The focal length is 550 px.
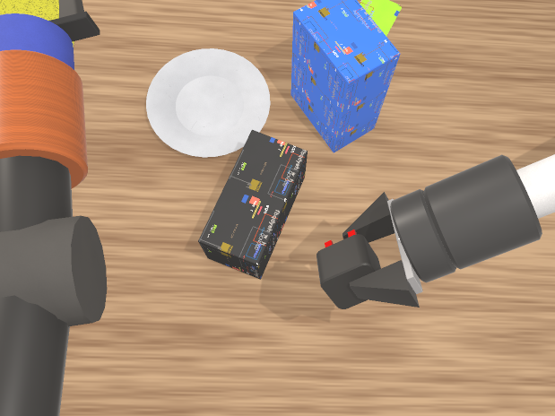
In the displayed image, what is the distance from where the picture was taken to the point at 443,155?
0.671 m

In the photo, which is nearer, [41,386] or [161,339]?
[41,386]

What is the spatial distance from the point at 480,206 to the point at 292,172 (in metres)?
0.241

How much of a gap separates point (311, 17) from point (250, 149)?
0.149 meters

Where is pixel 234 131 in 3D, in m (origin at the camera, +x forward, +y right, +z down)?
(0.674, -0.052, -0.094)

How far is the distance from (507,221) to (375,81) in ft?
0.762

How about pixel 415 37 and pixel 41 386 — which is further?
pixel 415 37

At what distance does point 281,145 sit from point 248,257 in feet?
0.417

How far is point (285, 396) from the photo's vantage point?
0.585 metres

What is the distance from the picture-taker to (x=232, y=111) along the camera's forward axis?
2.254ft

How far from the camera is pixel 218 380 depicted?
1.939 ft

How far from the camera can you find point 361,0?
0.743m

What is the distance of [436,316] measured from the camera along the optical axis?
609mm

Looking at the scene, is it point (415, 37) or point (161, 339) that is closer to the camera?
point (161, 339)

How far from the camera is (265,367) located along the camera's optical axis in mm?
595

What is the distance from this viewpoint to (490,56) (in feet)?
2.350

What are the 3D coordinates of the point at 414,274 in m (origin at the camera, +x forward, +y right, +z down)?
(0.399, 0.101, 0.049)
